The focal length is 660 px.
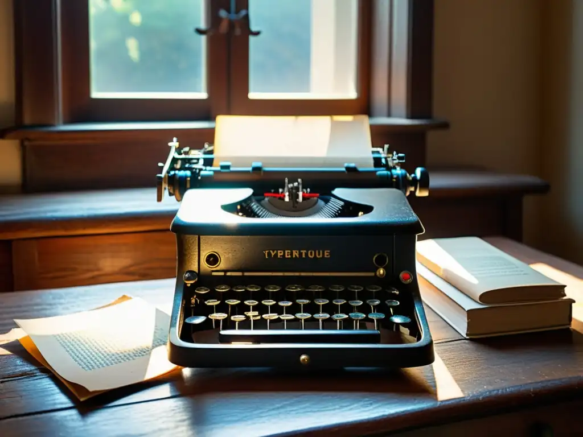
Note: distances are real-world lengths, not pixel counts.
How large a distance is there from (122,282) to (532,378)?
772 mm

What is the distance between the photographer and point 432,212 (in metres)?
1.63

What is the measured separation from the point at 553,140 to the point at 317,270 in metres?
1.32

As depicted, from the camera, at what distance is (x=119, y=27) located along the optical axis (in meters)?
1.78

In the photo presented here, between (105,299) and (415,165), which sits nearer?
(105,299)

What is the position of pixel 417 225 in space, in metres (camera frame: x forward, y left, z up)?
(0.94, -0.18, -0.01)

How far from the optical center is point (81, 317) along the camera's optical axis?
102 centimetres

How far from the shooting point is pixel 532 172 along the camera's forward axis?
2.05m

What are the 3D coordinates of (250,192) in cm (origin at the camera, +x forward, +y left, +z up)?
(109, 7, 4)

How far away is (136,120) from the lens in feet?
5.90

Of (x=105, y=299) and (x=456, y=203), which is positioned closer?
(x=105, y=299)

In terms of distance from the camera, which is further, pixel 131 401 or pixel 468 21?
pixel 468 21

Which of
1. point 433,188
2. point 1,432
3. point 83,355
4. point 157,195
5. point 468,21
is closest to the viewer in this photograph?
point 1,432

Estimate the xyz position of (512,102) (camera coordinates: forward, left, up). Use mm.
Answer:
(2018, -675, 355)

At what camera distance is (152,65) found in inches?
72.1

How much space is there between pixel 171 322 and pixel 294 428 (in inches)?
9.5

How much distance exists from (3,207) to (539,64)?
5.13 ft

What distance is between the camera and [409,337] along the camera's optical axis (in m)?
0.91

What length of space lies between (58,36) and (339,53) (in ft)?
2.62

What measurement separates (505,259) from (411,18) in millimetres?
894

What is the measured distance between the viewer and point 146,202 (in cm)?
144

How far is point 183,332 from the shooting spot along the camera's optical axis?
860 millimetres

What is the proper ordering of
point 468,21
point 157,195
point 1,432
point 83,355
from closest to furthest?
point 1,432, point 83,355, point 157,195, point 468,21
